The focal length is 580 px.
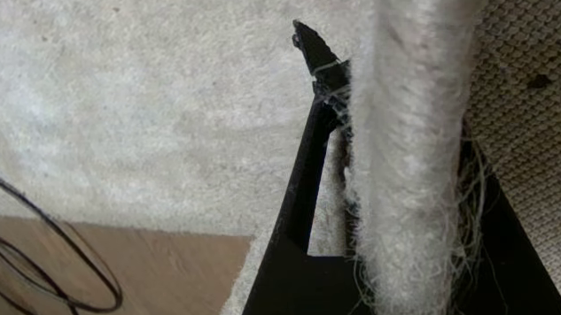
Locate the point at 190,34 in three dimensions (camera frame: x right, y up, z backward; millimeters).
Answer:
(-57, 79, -375)

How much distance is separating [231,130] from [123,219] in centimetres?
20.9

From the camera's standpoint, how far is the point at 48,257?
0.773 meters

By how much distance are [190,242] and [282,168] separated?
201 millimetres

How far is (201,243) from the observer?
1.881 feet

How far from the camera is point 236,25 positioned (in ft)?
1.154

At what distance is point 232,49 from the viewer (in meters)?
0.366

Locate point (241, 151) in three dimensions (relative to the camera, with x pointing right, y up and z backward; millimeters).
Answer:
(-27, 4, -424)

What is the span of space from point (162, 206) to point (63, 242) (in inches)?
9.99

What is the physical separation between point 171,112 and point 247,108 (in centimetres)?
7.1

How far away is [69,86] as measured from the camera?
18.74 inches

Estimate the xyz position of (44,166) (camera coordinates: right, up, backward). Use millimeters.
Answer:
(-226, -8, -582)

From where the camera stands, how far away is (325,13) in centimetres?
31.5

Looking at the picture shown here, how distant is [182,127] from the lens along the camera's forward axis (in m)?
0.441

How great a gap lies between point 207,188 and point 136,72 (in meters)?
0.109

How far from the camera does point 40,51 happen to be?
465mm

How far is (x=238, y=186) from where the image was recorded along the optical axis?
0.451 metres
